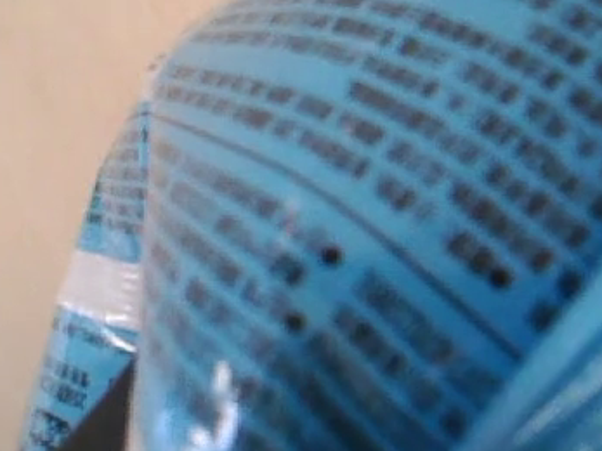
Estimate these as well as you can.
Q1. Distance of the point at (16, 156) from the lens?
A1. 31.3 cm.

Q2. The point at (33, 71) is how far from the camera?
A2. 32.1 cm.

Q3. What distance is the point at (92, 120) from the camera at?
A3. 31.5 cm.

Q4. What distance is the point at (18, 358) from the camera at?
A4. 29.5 cm.

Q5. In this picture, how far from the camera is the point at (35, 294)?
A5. 30.0 cm.

